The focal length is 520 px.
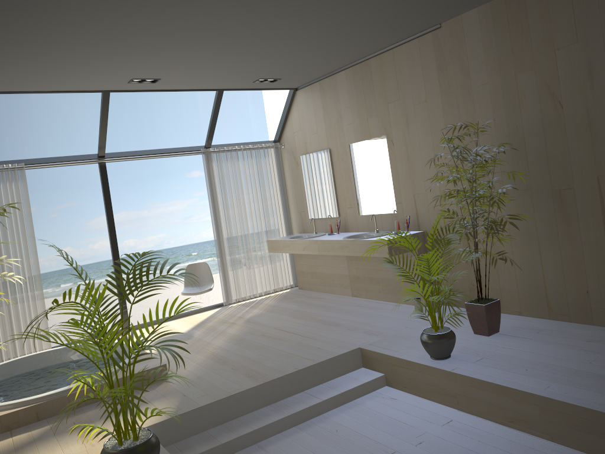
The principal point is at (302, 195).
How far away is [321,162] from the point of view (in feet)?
22.3

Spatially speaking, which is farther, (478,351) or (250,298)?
(250,298)

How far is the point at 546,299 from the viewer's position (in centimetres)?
442

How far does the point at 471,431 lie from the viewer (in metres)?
3.26

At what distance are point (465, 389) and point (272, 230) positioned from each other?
13.8 ft

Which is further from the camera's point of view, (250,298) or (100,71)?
(250,298)

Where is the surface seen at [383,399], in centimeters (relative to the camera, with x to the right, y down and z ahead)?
(61, 153, 393)

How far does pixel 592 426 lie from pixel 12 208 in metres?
5.57

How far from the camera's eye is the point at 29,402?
12.4 feet

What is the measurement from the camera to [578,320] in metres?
4.20

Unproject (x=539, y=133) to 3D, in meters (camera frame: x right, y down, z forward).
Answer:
(1.94, -0.51, 4.28)

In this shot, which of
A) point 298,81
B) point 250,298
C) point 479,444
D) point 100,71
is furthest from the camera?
point 250,298

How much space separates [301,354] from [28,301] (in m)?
3.16

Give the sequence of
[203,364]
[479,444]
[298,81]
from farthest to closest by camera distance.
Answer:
[298,81] > [203,364] > [479,444]

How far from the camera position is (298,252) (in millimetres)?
6559

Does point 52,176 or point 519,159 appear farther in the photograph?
point 52,176

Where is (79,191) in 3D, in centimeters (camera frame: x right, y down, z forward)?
(-668, -13, 1567)

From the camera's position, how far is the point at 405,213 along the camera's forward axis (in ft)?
18.6

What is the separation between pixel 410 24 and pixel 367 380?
3.16 m

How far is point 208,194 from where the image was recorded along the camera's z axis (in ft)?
22.5

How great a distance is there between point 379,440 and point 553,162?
8.36 feet

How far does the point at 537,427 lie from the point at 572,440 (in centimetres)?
21

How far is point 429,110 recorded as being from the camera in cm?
521
